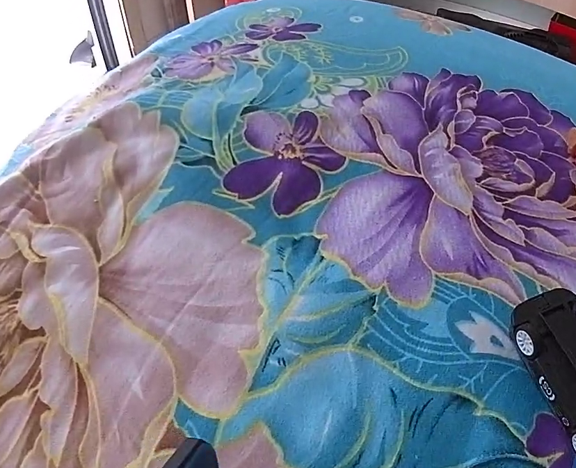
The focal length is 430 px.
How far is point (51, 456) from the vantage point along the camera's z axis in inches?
5.78

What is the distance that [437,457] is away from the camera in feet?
0.42

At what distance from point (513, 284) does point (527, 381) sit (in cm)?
4.9

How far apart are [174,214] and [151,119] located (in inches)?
3.46

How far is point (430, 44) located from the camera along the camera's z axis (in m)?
0.33

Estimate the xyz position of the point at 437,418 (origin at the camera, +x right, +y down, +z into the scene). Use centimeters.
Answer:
(5.3, 6.7, 13.8)

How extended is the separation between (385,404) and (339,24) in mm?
344

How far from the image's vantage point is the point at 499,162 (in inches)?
9.03

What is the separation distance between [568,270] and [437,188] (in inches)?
3.15

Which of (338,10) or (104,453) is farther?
(338,10)

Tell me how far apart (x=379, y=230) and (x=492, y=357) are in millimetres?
81

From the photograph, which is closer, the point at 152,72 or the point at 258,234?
the point at 258,234

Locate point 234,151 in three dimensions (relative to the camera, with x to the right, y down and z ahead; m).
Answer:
(-0.032, -0.048, 0.246)

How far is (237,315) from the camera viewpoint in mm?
178

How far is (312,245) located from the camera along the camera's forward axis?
0.655 feet

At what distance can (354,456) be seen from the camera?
0.13 meters

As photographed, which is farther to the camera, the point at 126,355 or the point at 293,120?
the point at 293,120

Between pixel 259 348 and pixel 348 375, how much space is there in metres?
0.04

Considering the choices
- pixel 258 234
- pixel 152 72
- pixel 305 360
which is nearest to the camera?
pixel 305 360

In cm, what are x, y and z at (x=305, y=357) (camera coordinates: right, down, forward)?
(0.6, 4.8, 16.1)

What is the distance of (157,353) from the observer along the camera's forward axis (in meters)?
0.17

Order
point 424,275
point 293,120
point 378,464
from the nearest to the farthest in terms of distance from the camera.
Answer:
point 378,464 < point 424,275 < point 293,120

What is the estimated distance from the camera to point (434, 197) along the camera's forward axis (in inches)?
8.33
